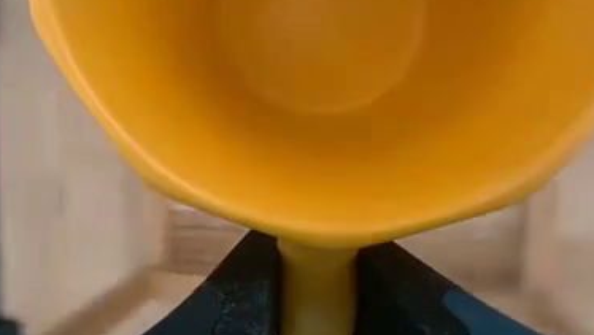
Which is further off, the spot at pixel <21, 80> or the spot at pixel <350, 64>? spot at pixel <21, 80>
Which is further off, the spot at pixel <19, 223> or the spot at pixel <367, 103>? spot at pixel <19, 223>
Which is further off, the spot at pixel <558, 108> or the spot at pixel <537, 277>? spot at pixel <537, 277>
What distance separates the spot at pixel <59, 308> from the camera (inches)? 14.7
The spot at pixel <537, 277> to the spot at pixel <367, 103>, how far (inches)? 9.4
